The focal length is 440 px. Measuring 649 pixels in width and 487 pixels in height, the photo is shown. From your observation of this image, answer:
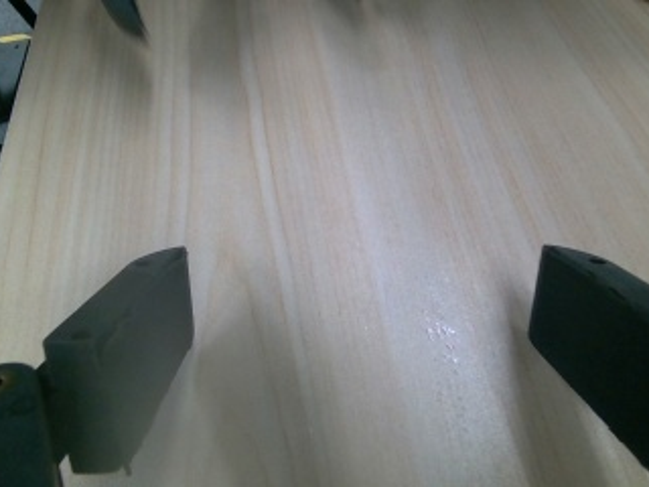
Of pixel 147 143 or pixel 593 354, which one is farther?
pixel 147 143

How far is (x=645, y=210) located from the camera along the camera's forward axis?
0.380 ft

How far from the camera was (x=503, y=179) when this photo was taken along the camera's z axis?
124 millimetres

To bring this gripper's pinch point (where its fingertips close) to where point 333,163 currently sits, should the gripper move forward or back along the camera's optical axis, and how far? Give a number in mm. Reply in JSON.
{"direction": "forward", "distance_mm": 18}

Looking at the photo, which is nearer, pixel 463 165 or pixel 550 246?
pixel 550 246

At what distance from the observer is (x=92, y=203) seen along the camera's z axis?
0.425ft

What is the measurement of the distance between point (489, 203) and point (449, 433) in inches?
2.39

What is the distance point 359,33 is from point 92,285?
122mm

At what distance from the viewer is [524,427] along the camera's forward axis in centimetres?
9.3

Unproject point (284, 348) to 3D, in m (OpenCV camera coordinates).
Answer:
(-0.009, 0.025, 0.105)

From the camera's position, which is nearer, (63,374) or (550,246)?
(63,374)

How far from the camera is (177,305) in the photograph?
82 millimetres

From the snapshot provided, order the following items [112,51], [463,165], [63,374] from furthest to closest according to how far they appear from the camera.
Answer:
[112,51] → [463,165] → [63,374]

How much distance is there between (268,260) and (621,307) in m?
0.08

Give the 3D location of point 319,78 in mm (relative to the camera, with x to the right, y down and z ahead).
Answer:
(-2, -56, 149)

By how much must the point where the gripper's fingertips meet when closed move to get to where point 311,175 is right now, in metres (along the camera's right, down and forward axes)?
(-0.012, -0.026, 0.017)

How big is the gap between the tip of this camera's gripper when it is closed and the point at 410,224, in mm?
20

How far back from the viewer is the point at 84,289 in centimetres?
11.6

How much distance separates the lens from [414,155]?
0.427 feet

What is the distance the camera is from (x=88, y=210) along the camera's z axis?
0.13 metres

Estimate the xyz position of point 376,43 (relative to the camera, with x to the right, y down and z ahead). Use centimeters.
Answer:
(1.8, -7.1, 15.5)

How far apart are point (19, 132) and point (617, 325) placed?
0.17 meters

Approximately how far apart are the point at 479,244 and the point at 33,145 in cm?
14.2

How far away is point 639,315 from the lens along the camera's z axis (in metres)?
0.06

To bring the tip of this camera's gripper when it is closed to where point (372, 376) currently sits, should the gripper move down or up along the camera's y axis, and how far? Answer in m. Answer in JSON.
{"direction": "down", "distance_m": 0.024}

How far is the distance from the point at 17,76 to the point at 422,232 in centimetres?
134.8

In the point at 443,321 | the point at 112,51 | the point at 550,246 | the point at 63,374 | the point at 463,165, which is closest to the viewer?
the point at 63,374
